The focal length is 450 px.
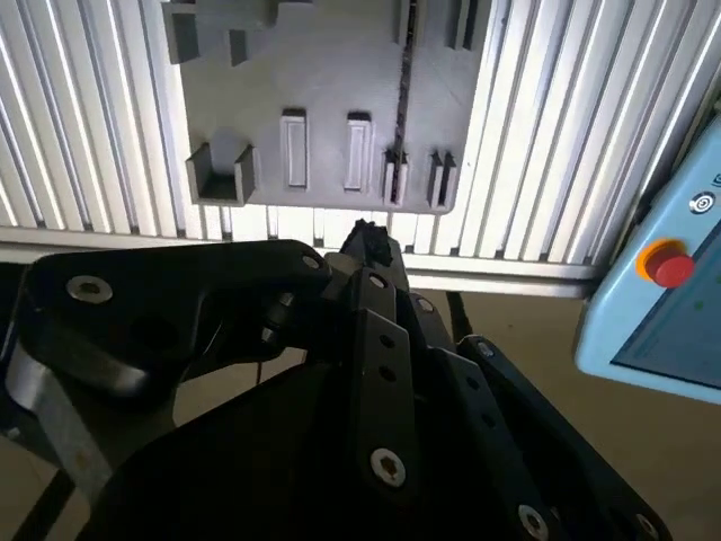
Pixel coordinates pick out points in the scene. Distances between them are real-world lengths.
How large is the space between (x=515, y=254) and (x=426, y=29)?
0.198m

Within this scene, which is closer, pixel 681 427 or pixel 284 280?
pixel 284 280

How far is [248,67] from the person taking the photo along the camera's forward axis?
0.306 m

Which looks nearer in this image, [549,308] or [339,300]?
[339,300]

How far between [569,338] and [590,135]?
1.230 meters

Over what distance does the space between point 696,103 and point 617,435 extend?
1.479 metres

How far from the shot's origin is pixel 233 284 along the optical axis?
9.0 cm

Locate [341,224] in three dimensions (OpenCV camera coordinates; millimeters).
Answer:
(-15, -38, 377)

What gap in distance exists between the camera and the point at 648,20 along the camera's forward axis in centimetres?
29.4

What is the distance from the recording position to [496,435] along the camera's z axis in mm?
78

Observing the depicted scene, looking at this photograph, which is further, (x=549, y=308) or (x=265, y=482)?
(x=549, y=308)

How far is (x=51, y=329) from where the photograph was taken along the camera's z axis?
6.4cm

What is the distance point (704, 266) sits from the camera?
1.157 ft

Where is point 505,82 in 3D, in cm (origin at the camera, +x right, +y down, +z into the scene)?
(10.4, -13.3, 31.5)

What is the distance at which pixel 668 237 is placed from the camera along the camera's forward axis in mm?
334

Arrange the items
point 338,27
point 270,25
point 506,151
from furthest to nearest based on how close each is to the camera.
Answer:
point 506,151 → point 338,27 → point 270,25

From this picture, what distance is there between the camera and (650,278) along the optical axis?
0.353 m

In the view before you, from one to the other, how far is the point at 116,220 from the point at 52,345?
355 mm

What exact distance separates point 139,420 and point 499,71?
0.322 m

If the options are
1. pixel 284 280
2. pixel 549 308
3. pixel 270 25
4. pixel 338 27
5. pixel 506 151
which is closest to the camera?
pixel 284 280

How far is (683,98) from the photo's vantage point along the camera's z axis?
319mm

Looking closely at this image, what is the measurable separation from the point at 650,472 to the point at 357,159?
1.809m

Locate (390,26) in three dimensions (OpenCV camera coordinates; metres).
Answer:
(0.020, -0.160, 0.291)
